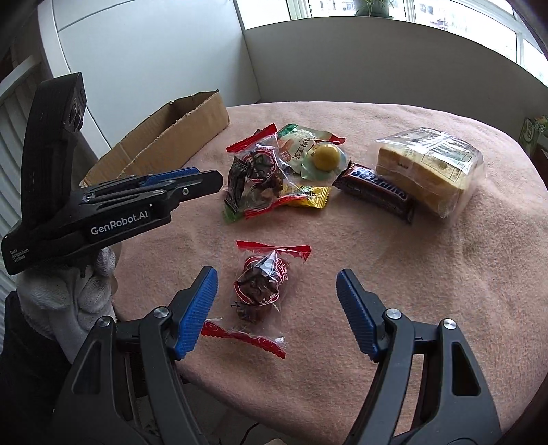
[INFO] less depth (the spot at pixel 423,139 vs the spot at pixel 364,300): the spot at pixel 364,300
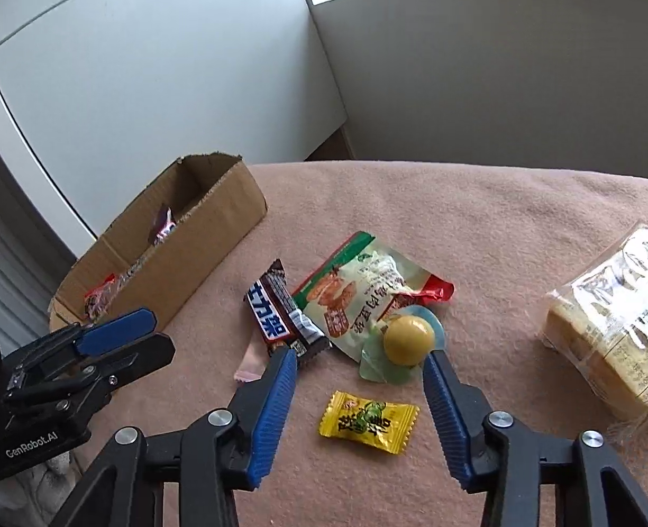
[INFO] less depth (the spot at pixel 448,389 vs the spot at pixel 553,264): the spot at pixel 448,389
